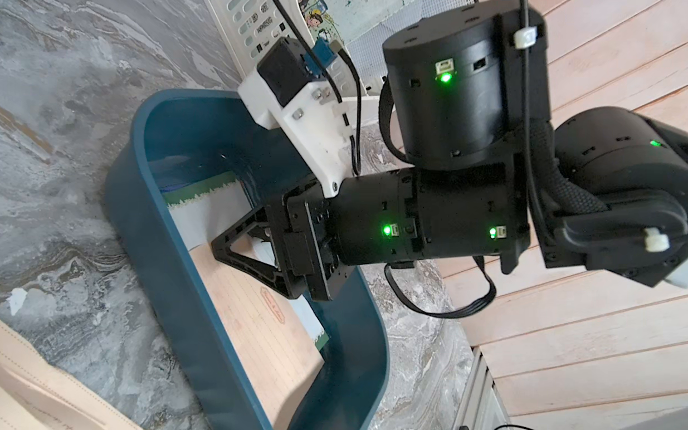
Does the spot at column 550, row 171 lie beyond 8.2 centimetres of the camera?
yes

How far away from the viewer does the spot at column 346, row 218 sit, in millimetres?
227

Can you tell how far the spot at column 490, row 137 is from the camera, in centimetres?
17.3

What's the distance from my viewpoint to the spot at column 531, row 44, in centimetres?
15.8

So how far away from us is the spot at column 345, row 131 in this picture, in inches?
9.9

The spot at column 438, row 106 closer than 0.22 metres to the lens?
yes

